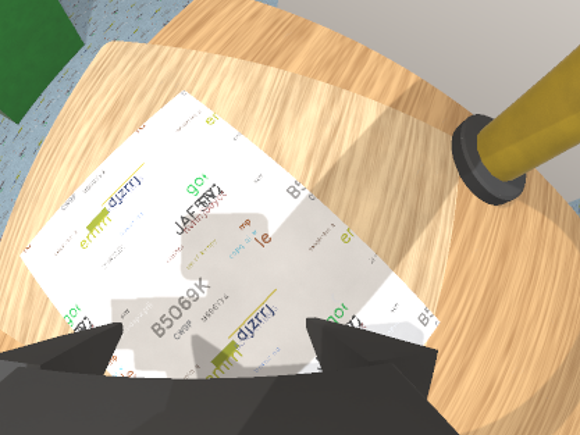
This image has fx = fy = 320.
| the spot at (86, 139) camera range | 24.2 centimeters |
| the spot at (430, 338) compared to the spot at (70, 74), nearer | the spot at (430, 338) |
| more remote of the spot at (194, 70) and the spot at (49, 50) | the spot at (49, 50) |
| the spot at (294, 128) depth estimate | 26.6 centimeters |
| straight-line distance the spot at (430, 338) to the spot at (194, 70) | 31.2 centimeters |
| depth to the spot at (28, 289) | 20.0 centimeters |
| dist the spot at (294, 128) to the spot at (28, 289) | 26.6 centimeters |
